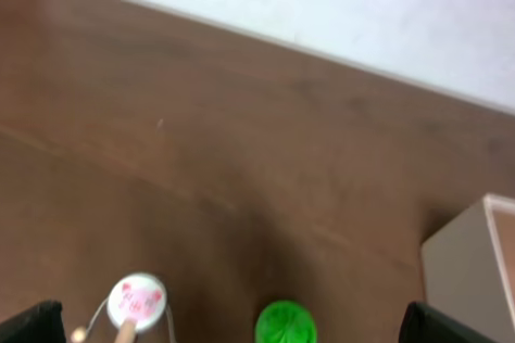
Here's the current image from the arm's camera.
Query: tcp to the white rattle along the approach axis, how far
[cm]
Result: The white rattle is 16.8 cm ahead.
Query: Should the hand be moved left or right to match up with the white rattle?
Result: Left, as far as I can tell.
